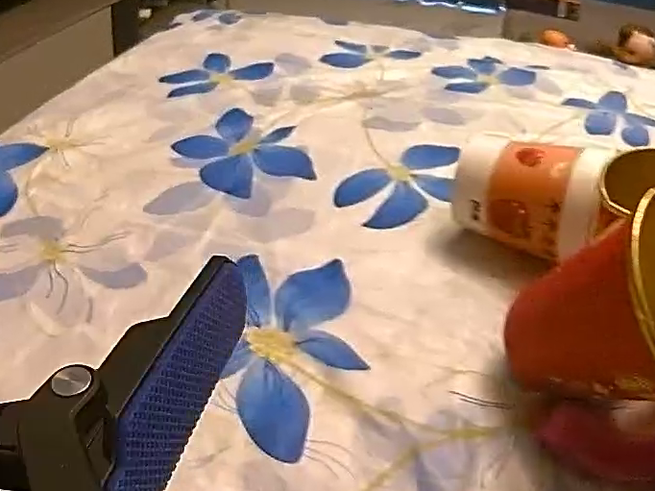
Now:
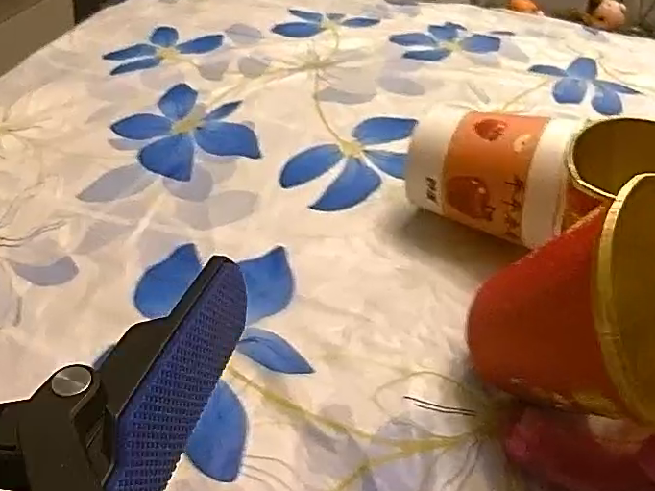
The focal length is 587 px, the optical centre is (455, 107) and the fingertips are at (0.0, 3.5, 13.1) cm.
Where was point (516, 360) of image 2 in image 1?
[548, 360]
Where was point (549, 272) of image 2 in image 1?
[577, 281]
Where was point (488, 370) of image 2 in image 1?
[523, 369]
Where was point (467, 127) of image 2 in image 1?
[508, 155]
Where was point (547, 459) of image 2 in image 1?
[577, 447]
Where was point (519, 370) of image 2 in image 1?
[552, 368]
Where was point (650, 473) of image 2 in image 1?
out of view
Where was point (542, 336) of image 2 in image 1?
[571, 339]
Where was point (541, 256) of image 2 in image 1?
[568, 267]
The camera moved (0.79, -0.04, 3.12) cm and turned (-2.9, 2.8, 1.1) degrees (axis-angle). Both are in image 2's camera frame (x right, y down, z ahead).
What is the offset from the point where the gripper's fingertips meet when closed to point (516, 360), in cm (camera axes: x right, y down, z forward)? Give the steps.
In image 1: (548, 360)
Lens distortion: noticeable, but triangulation still works here
With the camera's turn undone = (548, 360) rotated by (2.9, -2.8, -1.1) degrees = (522, 322)
Shift in y = 322 - 360 = -38 px
Pixels from centre = 322 - 107 = 215 px
Depth = (focal length · move down - pixels from centre · move ahead) / shift = (587 · (-0.04) - 215 · 3.12) / (-38) = (-23.48 - 670.8) / (-38) = -694.28 / (-38) = 18.3 cm
Right of the camera ≈ 2.0 cm
Down from the camera ≈ 8.5 cm
Offset = (right, down, depth) - fingertips = (2.0, 8.5, 18.3) - (0.0, 3.5, 13.1) = (2.0, 5.0, 5.2) cm
Is that point where the fingertips would close? no
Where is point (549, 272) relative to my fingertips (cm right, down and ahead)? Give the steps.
In image 1: (577, 281)
Lens distortion: too large to triangulate
Estimated depth ≈ 16.6 cm
Right of the camera ≈ 2.8 cm
Down from the camera ≈ 4.9 cm
Offset = (right, down, depth) - fingertips = (2.8, 4.9, 16.6) - (0.0, 3.5, 13.1) = (2.8, 1.4, 3.5) cm
Is that point where the fingertips would close? no
